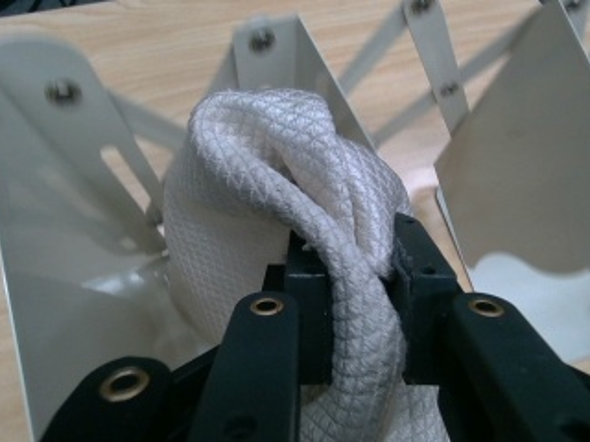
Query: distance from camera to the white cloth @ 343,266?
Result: 83 millimeters
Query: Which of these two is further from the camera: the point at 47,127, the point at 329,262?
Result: The point at 47,127
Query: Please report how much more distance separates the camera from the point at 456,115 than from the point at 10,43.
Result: 110 millimeters
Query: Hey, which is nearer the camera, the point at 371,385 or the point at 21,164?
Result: The point at 371,385
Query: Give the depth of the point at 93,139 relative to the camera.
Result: 154 millimeters
